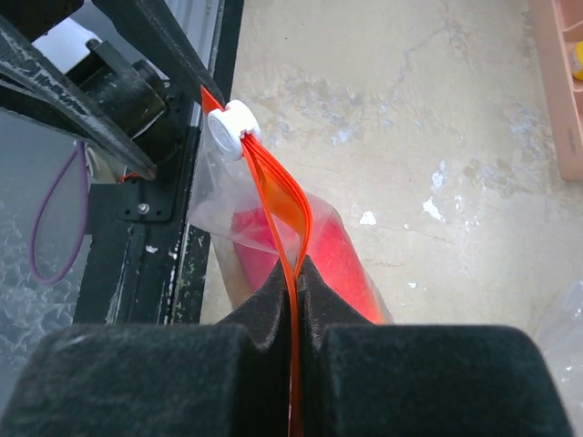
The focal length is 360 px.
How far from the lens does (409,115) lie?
0.431 m

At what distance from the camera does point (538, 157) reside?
0.396 meters

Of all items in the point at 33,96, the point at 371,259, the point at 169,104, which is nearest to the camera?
the point at 33,96

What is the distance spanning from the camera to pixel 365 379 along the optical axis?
3.1 cm

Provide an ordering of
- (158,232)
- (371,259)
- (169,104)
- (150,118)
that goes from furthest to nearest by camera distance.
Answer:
(169,104), (158,232), (371,259), (150,118)

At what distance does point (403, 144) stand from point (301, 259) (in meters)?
0.331

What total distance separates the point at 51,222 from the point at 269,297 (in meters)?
0.453

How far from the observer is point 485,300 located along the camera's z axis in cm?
35.8

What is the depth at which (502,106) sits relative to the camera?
0.420 m

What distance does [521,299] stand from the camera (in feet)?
1.161

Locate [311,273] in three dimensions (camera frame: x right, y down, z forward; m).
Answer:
(0.004, 0.016, 0.118)

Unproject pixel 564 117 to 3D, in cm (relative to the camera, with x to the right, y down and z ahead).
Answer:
(28.8, -11.4, 38.1)

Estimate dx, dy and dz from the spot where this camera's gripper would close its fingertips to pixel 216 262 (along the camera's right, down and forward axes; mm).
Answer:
(-90, 29, 254)

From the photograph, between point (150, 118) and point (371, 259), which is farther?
point (371, 259)

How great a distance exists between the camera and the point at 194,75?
127mm

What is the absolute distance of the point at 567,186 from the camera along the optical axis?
1.255ft

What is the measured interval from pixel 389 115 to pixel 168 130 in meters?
0.264

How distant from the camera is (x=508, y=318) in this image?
1.150 feet

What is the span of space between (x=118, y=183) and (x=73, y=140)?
101 millimetres

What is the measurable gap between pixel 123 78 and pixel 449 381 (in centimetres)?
36.6

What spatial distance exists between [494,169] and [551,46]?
16.1 cm

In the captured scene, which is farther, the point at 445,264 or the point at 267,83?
the point at 267,83

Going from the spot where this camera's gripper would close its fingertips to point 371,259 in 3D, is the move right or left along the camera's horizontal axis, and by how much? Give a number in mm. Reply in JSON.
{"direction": "right", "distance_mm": 80}

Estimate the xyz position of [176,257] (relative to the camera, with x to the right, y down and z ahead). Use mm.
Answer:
(-140, 39, 411)

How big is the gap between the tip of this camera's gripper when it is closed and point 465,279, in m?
0.282

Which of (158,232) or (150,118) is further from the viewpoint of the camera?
(158,232)

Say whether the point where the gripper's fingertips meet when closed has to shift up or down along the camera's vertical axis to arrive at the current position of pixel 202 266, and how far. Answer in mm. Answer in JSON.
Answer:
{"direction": "down", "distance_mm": 33}
